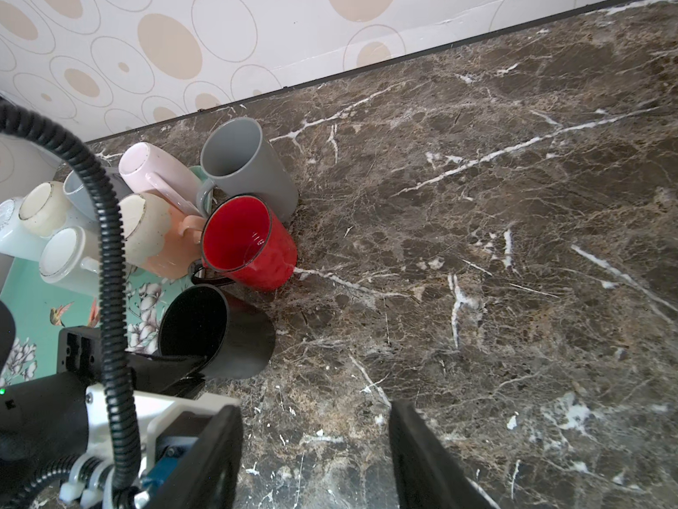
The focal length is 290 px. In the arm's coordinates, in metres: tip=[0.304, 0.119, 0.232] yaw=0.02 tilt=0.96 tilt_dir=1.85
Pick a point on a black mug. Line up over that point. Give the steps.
Black mug: at (224, 341)
Spot straight below the gripper: (390, 407)
Offset right in the picture ≈ -0.134 m
Offset up in the picture ≈ 0.052 m
Picture right, in the arm's axes = (cos(yaw), sin(yaw)) = (cos(0.02), sin(0.02)) = (1.000, 0.020)
Picture up, in the arm's axes = (-sin(yaw), cos(yaw)) = (-0.020, 1.000)
Move = offset right × picture right + offset up × picture up = -0.134 × (1.000, 0.020) + 0.052 × (-0.020, 1.000) = (-0.135, 0.049) m
Target = tip + move = (0.304, 0.119) + (-0.135, 0.049) = (0.169, 0.168) m
Length of the move = √((-0.135)² + 0.049²) = 0.144 m
Lined up to begin with (within 0.02 m)? 0.144 ≥ 0.02, so no
